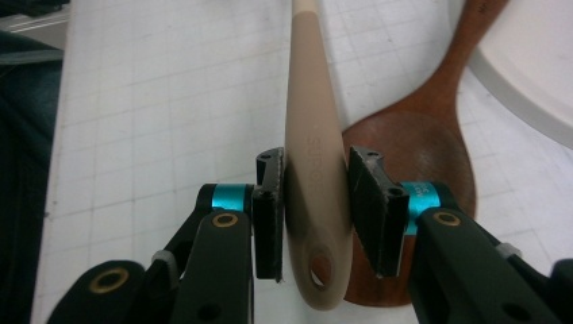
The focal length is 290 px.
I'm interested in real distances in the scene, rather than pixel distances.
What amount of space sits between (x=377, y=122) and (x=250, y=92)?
7.8cm

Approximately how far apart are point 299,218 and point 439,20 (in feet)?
0.56

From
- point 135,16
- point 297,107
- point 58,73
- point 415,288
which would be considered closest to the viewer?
point 415,288

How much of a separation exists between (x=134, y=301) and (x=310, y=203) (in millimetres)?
51

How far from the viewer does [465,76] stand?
0.17 metres

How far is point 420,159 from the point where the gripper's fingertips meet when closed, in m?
0.06

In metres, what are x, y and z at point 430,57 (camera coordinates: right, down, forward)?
(0.086, -0.062, 0.174)

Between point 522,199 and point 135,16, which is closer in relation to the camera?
point 522,199

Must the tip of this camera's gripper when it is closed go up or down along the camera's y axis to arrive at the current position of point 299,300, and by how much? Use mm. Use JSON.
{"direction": "down", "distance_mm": 56}

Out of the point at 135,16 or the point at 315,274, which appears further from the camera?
the point at 135,16

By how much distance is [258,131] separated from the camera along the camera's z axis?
0.548 feet

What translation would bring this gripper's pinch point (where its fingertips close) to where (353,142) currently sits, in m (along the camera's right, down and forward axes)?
(0.023, -0.016, 0.029)

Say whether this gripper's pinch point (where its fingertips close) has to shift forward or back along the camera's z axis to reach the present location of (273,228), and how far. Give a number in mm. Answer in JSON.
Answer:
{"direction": "back", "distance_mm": 38}

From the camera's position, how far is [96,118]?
0.18m

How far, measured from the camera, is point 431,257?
62mm

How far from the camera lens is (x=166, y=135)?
17.2 cm

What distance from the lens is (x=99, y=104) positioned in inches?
7.34

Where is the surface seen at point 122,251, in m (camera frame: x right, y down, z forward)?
(-0.084, 0.046, 0.149)

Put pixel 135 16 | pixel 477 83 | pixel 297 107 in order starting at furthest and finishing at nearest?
pixel 135 16, pixel 477 83, pixel 297 107

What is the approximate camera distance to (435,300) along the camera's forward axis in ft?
0.21

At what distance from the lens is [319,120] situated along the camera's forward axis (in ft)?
0.33

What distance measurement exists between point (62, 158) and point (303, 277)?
169mm

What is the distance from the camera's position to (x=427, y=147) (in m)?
0.14

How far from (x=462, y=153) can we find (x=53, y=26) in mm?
1560

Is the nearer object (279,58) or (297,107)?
(297,107)

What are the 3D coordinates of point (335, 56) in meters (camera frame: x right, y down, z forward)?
(0.030, -0.065, 0.182)

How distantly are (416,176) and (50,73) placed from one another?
0.34 metres
